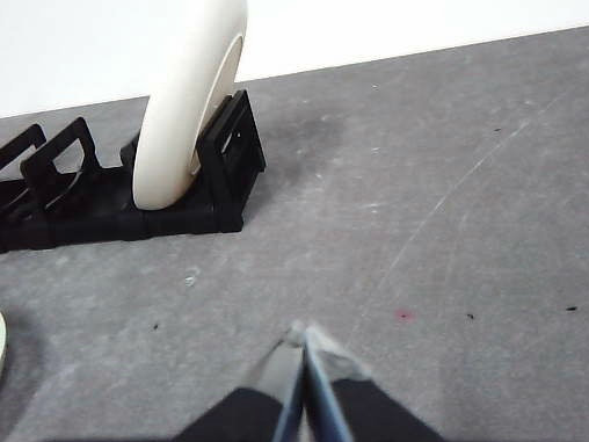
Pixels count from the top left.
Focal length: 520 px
closest to lens, the spot at pixel (81, 7) or the spot at pixel (408, 395): the spot at pixel (408, 395)
more distant: the spot at pixel (482, 187) or the spot at pixel (227, 314): the spot at pixel (482, 187)
farther target (the spot at pixel (522, 233), the spot at pixel (562, 17)): the spot at pixel (562, 17)
d(the spot at pixel (227, 314), the spot at pixel (81, 7)): 61 cm
camera depth of the spot at pixel (276, 234): 41 cm
